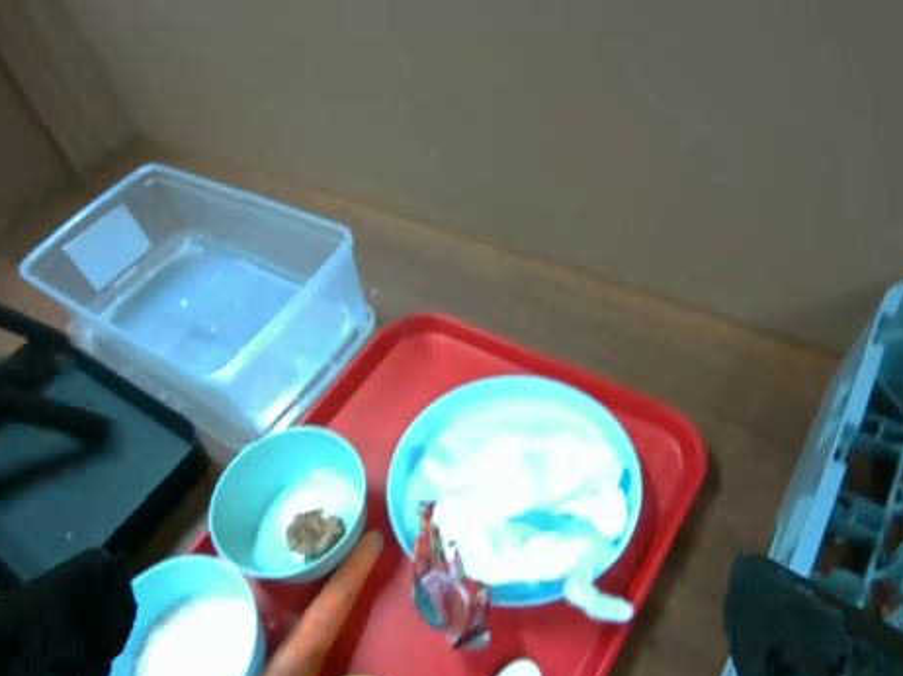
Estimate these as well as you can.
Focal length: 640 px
Q1. When adding a border on one side to centre the carrot, which side is left without a border, left or right?
A1. right

Q2. If this photo were flipped left to right, would the carrot appear to the left or right of the red wrapper?
A2. right

